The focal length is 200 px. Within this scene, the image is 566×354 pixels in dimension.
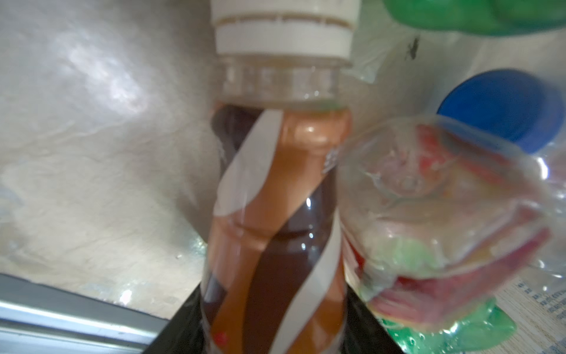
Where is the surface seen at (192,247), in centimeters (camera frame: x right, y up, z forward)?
(-4.1, -3.7, 10.1)

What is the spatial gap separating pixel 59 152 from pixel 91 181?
12 mm

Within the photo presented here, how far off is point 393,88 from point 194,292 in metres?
0.119

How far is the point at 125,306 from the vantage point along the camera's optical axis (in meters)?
0.109

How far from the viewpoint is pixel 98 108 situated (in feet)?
0.197

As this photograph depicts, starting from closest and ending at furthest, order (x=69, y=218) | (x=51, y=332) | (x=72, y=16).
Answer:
(x=72, y=16) → (x=69, y=218) → (x=51, y=332)

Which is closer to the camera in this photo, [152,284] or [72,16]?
[72,16]

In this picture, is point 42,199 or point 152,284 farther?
point 152,284

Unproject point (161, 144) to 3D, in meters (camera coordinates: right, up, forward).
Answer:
(-0.040, 0.009, 0.071)

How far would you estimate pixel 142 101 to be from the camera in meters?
0.063

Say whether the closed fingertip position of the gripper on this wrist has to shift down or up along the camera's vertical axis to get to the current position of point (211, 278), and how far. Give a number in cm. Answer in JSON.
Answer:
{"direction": "up", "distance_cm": 1.9}

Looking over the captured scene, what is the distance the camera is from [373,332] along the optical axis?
0.201 feet

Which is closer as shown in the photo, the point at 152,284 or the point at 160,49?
the point at 160,49

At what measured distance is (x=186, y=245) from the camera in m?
0.099

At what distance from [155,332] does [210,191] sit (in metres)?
0.115

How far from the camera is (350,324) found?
0.229 ft

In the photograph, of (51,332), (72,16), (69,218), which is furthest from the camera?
(51,332)

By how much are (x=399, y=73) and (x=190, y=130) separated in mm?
91

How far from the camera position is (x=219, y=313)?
6.1 cm

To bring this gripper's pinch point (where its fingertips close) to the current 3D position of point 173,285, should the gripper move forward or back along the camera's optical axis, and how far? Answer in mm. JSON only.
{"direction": "forward", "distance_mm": 17}

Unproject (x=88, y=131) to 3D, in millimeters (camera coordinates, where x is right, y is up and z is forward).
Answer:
(-58, 12, 62)

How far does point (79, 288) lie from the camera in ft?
0.304

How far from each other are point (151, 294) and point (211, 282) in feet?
0.242

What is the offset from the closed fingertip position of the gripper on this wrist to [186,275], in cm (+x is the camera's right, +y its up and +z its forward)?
(-4.7, -0.4, 1.7)

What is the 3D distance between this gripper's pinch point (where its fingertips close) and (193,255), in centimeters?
4.3

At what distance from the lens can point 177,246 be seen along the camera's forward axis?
3.85 inches
